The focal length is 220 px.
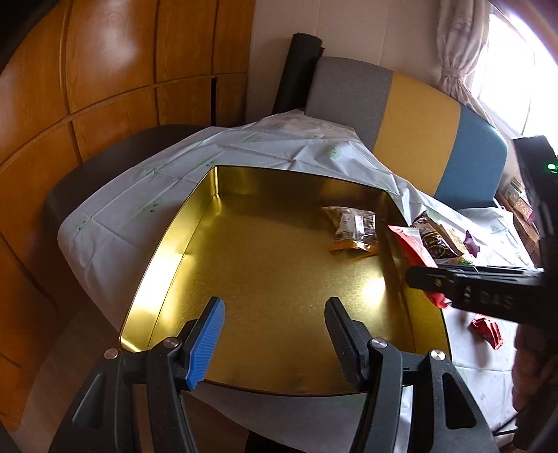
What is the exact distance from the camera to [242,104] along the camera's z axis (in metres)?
1.21

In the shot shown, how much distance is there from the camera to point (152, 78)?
0.55 metres

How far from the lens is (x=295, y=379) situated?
157 mm

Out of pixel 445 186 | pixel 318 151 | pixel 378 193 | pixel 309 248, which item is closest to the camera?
pixel 309 248

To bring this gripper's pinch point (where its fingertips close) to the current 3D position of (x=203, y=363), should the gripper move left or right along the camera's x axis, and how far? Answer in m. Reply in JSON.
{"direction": "left", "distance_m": 0.030}

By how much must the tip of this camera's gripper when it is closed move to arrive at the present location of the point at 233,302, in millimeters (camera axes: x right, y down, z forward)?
(-41, 24, 75)

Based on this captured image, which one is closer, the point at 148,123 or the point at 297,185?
the point at 297,185

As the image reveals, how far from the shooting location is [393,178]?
17.88 inches

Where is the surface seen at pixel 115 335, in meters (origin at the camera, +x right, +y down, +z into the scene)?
(-0.169, 0.098, 0.166)

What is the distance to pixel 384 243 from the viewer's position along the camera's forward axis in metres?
0.28

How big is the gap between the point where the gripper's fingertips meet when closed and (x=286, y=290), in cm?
9.2

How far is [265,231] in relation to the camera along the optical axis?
0.909ft

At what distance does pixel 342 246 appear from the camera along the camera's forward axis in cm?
25.1

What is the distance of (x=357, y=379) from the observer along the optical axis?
0.205ft

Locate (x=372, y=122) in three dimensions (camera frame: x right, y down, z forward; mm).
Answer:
(453, -557, 801)

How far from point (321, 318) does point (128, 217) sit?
30.7 cm

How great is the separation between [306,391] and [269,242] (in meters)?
0.17

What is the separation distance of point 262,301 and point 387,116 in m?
0.99

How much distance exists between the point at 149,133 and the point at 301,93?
0.79 metres

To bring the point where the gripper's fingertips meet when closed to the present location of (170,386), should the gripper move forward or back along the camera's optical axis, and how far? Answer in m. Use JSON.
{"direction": "back", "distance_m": 0.080}

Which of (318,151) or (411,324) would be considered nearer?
(411,324)

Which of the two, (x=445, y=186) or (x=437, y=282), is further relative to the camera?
(x=445, y=186)

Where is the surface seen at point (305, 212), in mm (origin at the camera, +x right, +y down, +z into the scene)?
(46, -46, 311)

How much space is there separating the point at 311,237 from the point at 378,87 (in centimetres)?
93.3

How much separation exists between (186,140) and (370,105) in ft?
2.66

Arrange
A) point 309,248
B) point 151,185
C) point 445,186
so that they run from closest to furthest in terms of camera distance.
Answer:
point 309,248, point 151,185, point 445,186

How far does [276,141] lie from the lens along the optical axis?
1.604 feet
